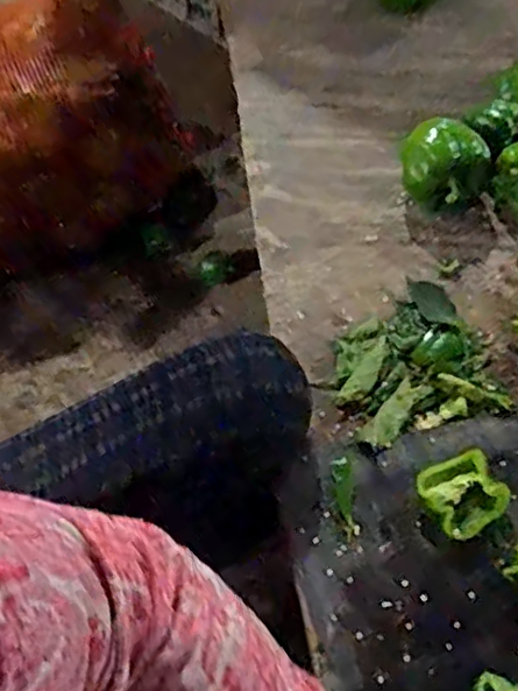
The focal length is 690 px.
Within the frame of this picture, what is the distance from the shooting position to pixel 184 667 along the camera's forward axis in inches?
11.63

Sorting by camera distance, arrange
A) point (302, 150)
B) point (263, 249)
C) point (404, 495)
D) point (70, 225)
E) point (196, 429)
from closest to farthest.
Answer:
point (196, 429)
point (404, 495)
point (263, 249)
point (302, 150)
point (70, 225)

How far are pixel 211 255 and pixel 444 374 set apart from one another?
560 millimetres

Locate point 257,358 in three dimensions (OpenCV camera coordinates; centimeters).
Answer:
(0.0, 0.9, 46.8)

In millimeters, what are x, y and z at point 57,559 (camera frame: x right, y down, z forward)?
(-75, 80, 259)

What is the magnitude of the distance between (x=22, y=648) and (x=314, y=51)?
725mm

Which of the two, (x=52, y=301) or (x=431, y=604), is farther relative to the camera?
(x=52, y=301)

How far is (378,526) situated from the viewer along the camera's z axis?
0.497m

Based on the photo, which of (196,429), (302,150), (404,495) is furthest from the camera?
(302,150)

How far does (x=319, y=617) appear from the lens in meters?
0.465

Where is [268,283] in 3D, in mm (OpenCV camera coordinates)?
(9, -55, 628)

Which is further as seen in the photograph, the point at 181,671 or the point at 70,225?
the point at 70,225

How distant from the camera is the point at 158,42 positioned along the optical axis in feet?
4.627

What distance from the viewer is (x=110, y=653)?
0.269 metres

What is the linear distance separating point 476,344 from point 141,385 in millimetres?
291

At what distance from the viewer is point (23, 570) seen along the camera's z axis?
241 mm

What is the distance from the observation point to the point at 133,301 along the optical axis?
1015 mm

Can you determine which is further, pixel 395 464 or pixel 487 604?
pixel 395 464

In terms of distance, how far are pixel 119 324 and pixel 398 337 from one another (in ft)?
1.746

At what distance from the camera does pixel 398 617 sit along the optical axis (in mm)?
465

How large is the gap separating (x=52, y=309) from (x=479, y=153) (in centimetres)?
62.1

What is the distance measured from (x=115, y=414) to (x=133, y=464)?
3.8cm

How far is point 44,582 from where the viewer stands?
0.248 metres
